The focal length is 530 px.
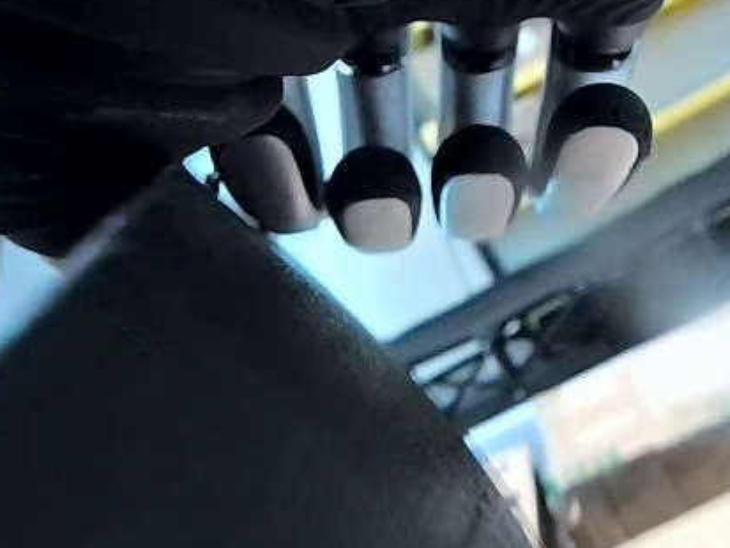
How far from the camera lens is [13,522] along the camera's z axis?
0.148 feet

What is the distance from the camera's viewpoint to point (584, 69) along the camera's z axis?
0.100m

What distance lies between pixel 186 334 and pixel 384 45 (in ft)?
0.240

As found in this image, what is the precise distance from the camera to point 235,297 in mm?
73

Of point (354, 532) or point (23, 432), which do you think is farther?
point (354, 532)

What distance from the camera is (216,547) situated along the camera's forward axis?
52 mm

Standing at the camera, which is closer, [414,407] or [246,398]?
[246,398]

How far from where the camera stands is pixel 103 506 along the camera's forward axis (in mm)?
48

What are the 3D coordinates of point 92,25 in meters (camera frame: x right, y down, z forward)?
(-0.026, -0.024, 0.050)

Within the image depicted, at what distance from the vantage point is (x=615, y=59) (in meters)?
0.100

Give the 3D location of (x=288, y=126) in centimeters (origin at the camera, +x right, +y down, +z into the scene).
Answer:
(-1.5, -2.9, 10.3)

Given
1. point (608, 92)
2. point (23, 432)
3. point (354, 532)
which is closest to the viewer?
point (23, 432)

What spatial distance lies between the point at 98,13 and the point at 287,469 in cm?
5.1

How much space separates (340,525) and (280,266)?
0.041 m

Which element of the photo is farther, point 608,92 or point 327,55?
point 608,92

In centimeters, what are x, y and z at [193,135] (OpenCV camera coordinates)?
(-2.3, -1.8, 7.0)

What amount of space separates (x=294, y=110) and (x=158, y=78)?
0.045m

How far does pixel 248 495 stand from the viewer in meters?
0.057

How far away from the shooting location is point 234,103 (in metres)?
0.069

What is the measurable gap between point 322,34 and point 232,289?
0.117 feet

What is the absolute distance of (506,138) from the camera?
0.115 m

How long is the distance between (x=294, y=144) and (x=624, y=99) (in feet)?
0.217

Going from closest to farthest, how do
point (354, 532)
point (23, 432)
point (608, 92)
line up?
point (23, 432) → point (354, 532) → point (608, 92)
